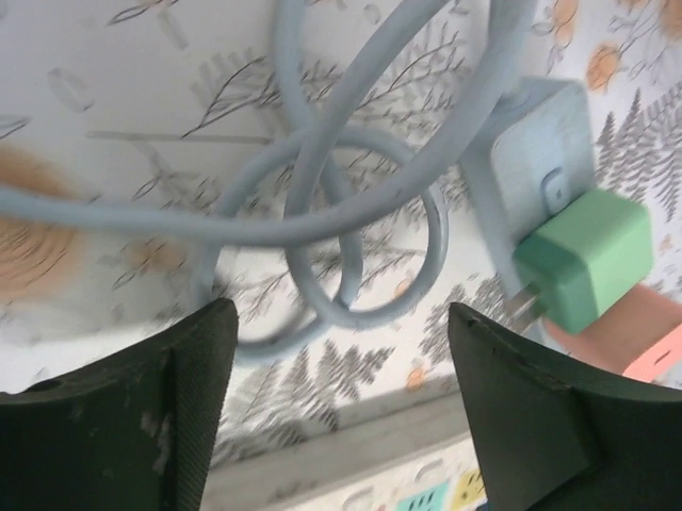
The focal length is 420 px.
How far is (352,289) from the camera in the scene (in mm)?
167

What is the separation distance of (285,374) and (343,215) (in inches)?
4.38

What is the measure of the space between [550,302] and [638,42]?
0.129 metres

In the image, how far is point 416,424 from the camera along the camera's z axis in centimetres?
21.9

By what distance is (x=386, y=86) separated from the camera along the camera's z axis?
145 millimetres

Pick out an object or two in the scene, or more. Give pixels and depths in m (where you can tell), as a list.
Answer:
- looped cord (352,245)
- socket (533,160): 0.153 m

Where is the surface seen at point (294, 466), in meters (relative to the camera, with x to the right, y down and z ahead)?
(-0.019, 0.097, 0.191)

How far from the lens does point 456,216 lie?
7.36 inches

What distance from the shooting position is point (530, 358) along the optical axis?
0.090 metres

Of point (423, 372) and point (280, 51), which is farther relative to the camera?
point (423, 372)

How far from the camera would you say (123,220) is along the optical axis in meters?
0.127

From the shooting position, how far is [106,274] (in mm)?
131

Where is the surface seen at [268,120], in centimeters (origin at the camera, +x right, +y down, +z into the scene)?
(-2.2, -4.3, 13.3)

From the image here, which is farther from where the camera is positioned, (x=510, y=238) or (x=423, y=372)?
(x=423, y=372)

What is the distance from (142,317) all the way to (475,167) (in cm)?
13.4

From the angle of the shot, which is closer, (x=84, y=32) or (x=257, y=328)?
(x=84, y=32)

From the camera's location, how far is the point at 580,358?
0.192 meters

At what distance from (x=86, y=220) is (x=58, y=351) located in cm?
4.7
